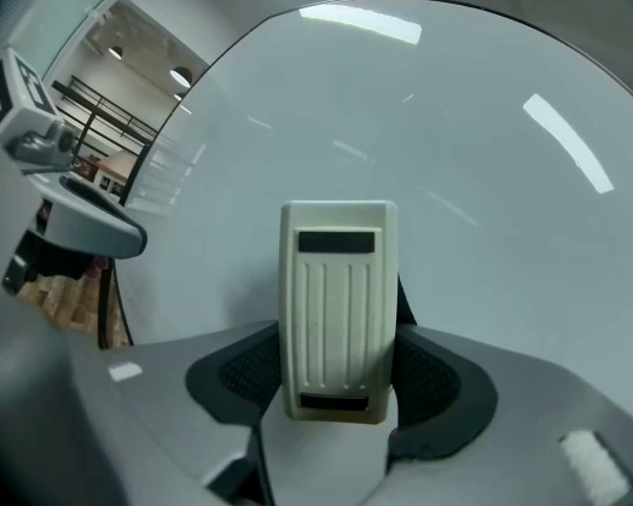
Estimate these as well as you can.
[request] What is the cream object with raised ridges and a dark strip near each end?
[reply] A whiteboard eraser
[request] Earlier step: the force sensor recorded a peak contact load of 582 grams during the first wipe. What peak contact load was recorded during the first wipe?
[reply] The peak contact load was 582 grams.
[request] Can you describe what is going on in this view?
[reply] A gripper with dark finger pads holds a cream ribbed eraser in front of a large, glossy white board. Bright lights reflect off the board, and part of a room with a dark railing, hanging lamps and a wood-look floor shows at the left.
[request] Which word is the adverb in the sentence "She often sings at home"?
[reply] Often
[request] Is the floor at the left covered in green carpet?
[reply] No, it looks like wood.
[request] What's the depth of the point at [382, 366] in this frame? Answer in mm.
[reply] Maybe 73 mm.
